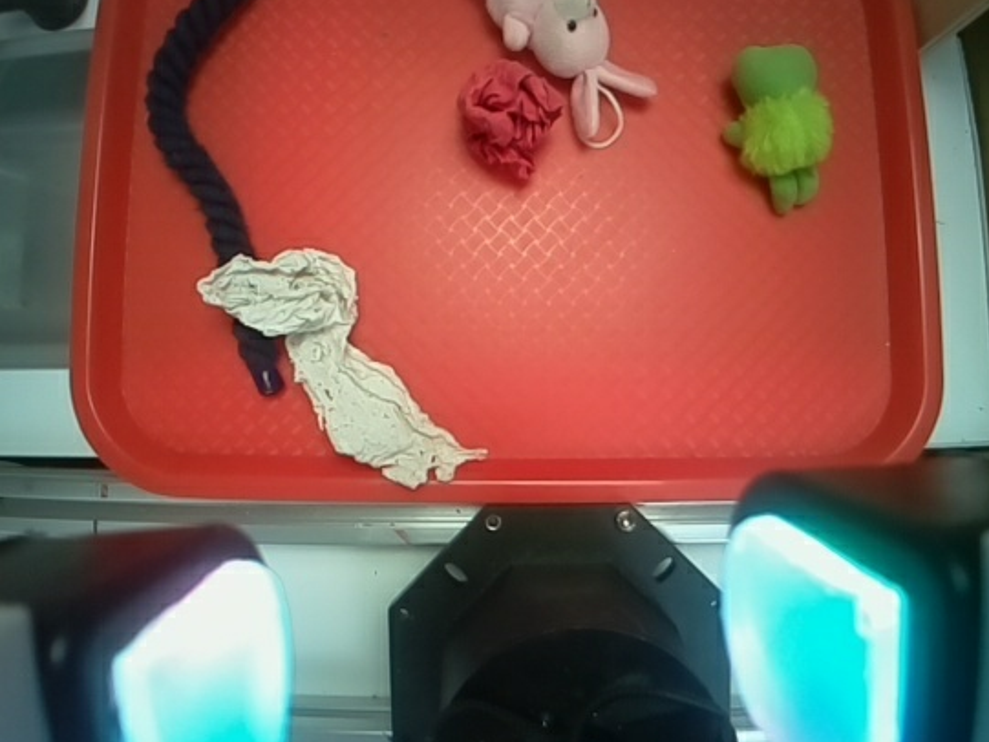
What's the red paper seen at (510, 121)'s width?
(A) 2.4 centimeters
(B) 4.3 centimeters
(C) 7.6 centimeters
(B)
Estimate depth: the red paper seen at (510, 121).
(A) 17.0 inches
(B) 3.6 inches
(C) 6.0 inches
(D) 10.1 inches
(D)
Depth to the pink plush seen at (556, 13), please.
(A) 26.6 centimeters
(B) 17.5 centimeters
(A)
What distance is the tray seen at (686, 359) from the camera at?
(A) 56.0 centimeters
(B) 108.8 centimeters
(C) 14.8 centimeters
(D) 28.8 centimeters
(D)
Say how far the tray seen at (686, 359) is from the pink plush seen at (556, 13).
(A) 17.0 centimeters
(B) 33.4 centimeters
(A)
